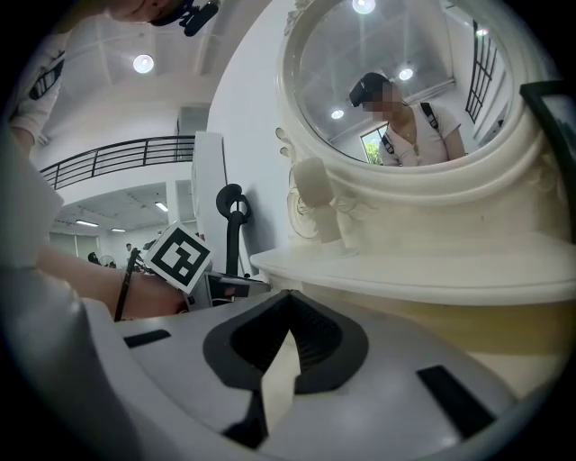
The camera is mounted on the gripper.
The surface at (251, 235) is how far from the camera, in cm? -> About 78.5 cm.
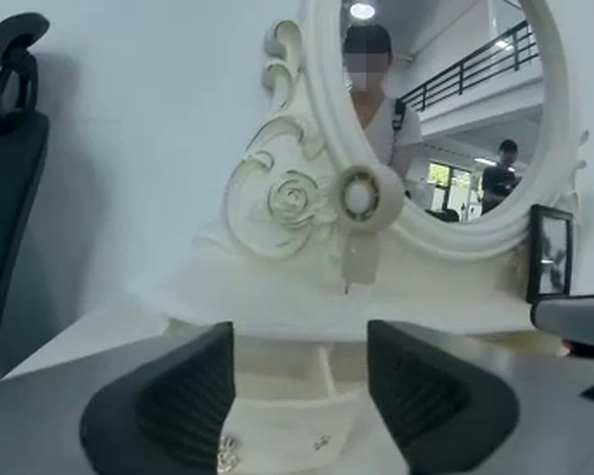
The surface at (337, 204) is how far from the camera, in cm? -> About 29.0 cm.
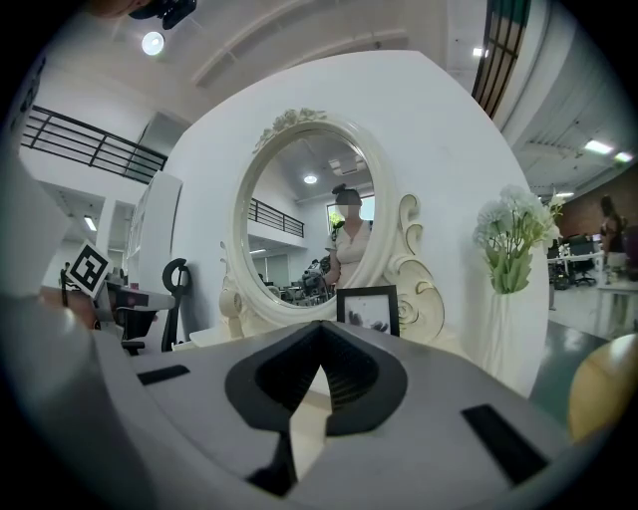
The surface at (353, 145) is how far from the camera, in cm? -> About 35.9 cm.
